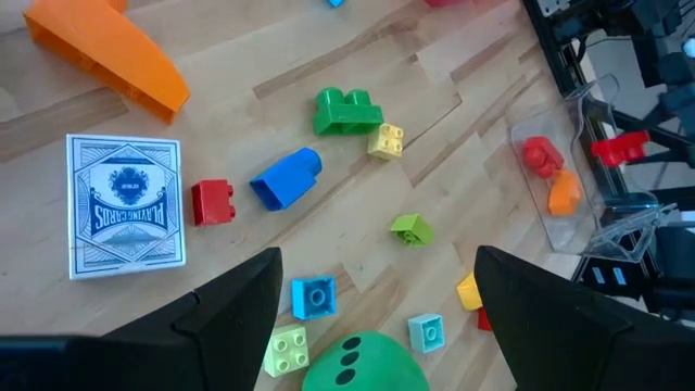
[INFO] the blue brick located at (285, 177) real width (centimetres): 3.4
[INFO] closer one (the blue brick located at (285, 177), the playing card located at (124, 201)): playing card
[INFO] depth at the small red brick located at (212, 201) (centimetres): 25.3
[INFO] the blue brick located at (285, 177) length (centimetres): 6.1
